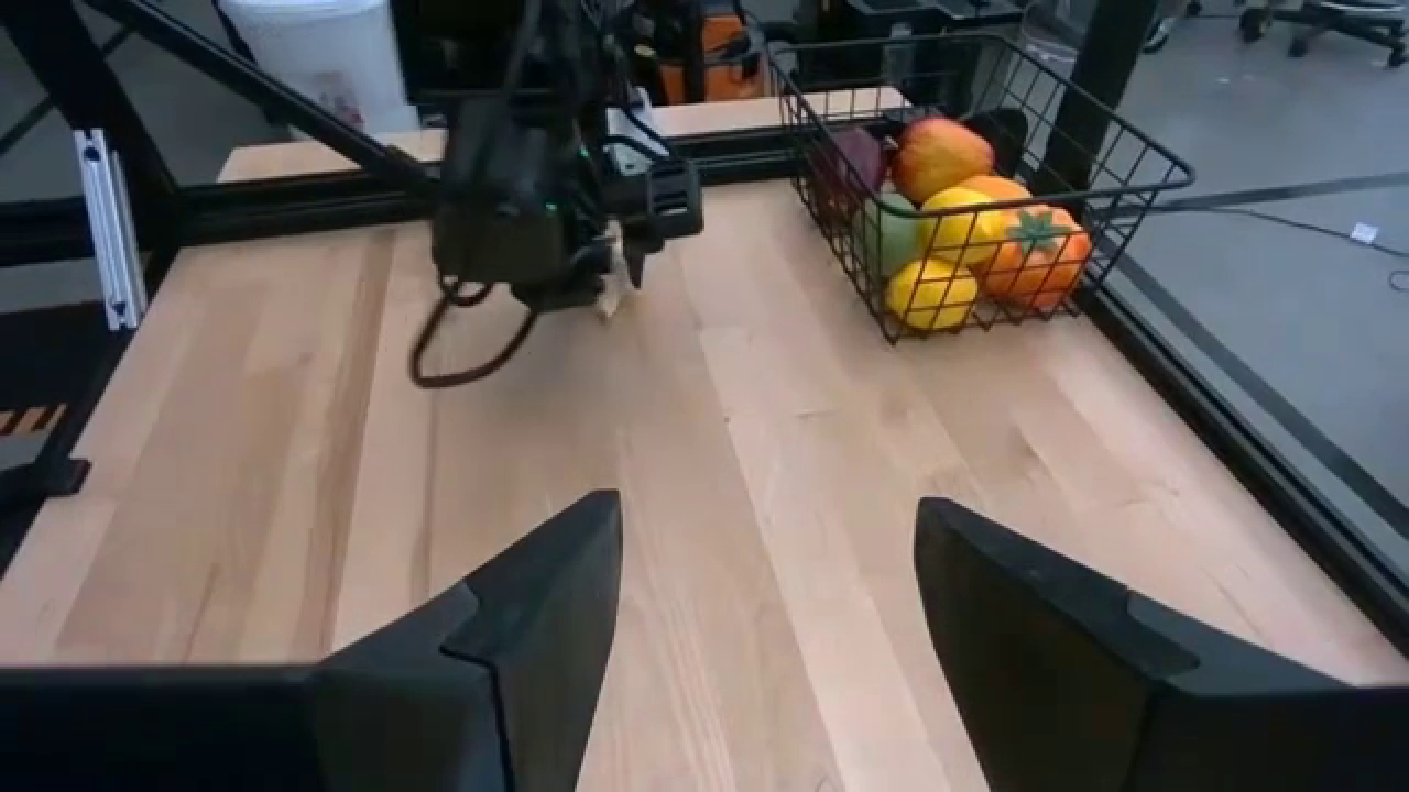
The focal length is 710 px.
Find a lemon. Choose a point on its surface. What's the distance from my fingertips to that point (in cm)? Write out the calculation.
Where the fingertips would meet: pixel (777, 521), depth ≈ 10.9 cm
Lemon: pixel (932, 293), depth ≈ 50.7 cm
Forward = object depth − fingertip depth = 50.7 − 10.9 = 39.8 cm
Right of the fingertips ≈ 14.9 cm
Down from the fingertips ≈ -9.5 cm
Total distance = √(forward² + right² + down²) = √(39.8² + 14.9² + (-9.5)²) = 43.5 cm
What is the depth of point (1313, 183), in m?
2.394
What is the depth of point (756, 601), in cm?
38.3
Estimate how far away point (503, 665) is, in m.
0.059
